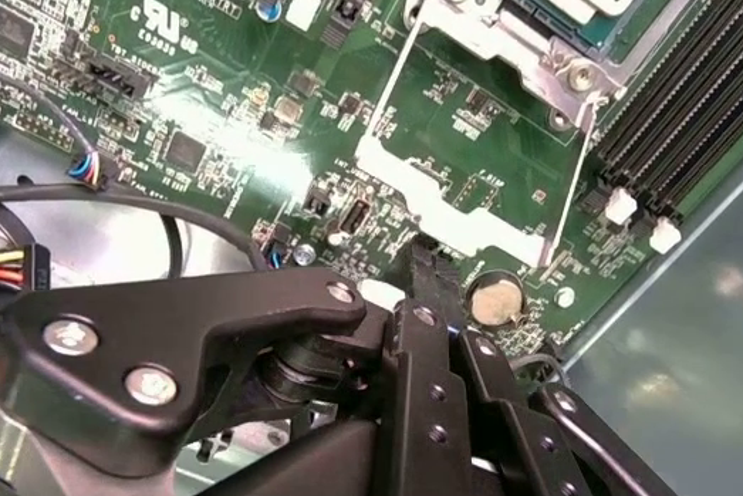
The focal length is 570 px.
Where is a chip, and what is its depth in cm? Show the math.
Pixel: (9, 31)
Edges: (2, 51), (19, 15)
Apparent span = sqrt((19 - 2)^2 + (51 - 15)^2) = 40 px
Actual span: about 1.2 cm
Distance = focal length * actual span / apparent span = 570 * 1.2 / 40 = 17.1 cm
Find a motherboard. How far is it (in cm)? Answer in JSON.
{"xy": [537, 124], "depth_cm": 18.3}
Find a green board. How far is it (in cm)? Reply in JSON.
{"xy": [225, 64], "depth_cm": 17.2}
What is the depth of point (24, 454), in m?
0.070
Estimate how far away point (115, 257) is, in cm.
22.2
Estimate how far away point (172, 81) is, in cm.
17.5
